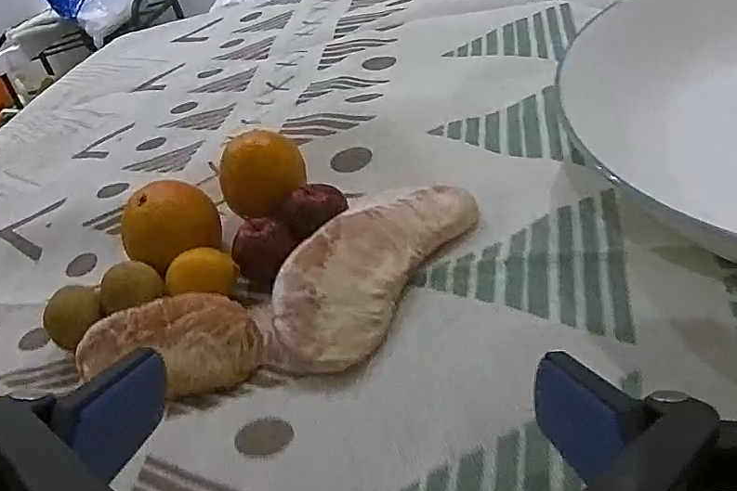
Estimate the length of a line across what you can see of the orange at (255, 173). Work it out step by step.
Real size ≈ 3.6 cm
Edge pixels: (226, 203), (288, 139)
Size in the image = √((288 - 226)² + (203 - 139)²) = 89 px
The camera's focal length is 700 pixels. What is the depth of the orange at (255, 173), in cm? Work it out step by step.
Depth = focal length × real size / size in the image = 700 × 3.6 / 89 = 28.3 cm
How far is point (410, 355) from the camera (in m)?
0.206
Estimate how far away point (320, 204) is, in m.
0.259
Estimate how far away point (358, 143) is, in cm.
31.1
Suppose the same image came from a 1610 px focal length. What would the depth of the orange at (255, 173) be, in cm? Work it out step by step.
Depth = focal length × real size / size in the image = 1610 × 3.6 / 89 = 65.1 cm
